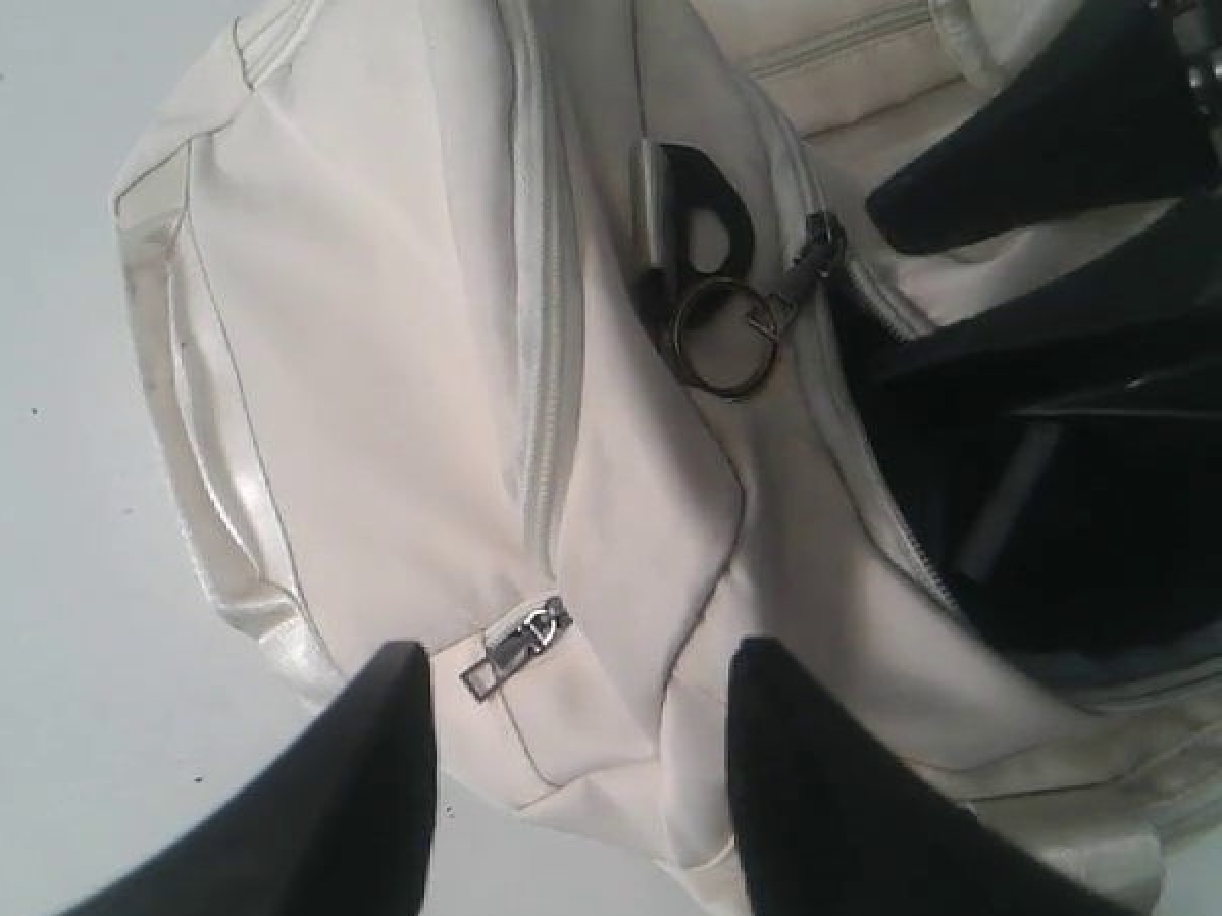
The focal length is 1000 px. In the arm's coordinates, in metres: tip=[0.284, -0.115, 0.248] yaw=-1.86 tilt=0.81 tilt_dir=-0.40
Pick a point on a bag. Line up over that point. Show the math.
Bag: at (435, 427)
Where the gripper would land: (484, 847)
Error right in the picture ~ -0.023 m
Error up in the picture ~ 0.112 m
Picture right, in the arm's axes = (cos(yaw), sin(yaw)) = (cos(-1.86), sin(-1.86)) = (-0.285, -0.958)
Picture up, in the arm's axes = (-sin(yaw), cos(yaw)) = (0.958, -0.285)
Move = error right * picture right + error up * picture up = -0.023 * (-0.285, -0.958) + 0.112 * (0.958, -0.285) = (0.114, -0.010) m
New position = tip + move = (0.284, -0.115) + (0.114, -0.010) = (0.398, -0.125) m
Distance to move = sqrt(0.114**2 + (-0.010)**2) = 0.114 m
Lined up before the move (within 0.02 m)? 0.114 >= 0.02, so no
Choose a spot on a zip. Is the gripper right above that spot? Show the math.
Zip: at (539, 627)
Where the gripper would land: (484, 847)
Error right in the picture ~ 0.011 m
Error up in the picture ~ 0.055 m
Picture right, in the arm's axes = (cos(yaw), sin(yaw)) = (cos(-1.86), sin(-1.86)) = (-0.285, -0.958)
Picture up, in the arm's axes = (-sin(yaw), cos(yaw)) = (0.958, -0.285)
Move = error right * picture right + error up * picture up = 0.011 * (-0.285, -0.958) + 0.055 * (0.958, -0.285) = (0.050, -0.026) m
New position = tip + move = (0.284, -0.115) + (0.050, -0.026) = (0.334, -0.141) m
Distance to move = sqrt(0.050**2 + (-0.026)**2) = 0.056 m
Lined up (within 0.02 m)? 0.056 >= 0.02, so no
